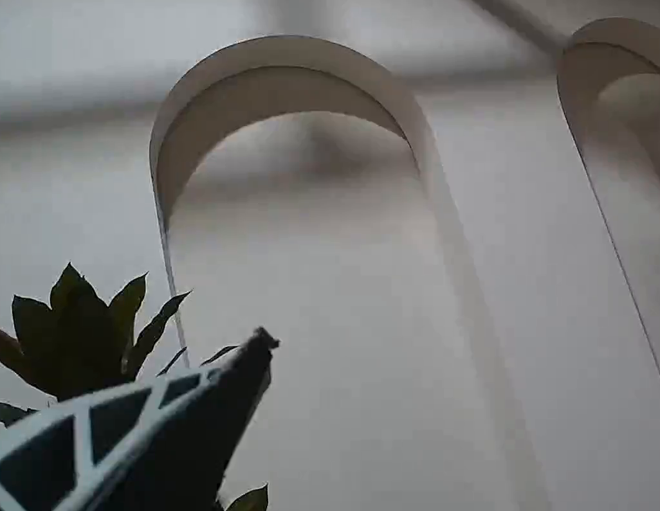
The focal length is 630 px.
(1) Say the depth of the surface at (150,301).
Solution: 160.9 cm
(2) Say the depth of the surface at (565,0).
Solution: 211.4 cm
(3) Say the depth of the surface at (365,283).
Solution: 191.3 cm
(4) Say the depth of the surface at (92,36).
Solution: 177.0 cm
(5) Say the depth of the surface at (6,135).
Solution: 165.9 cm
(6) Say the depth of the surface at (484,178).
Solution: 185.6 cm
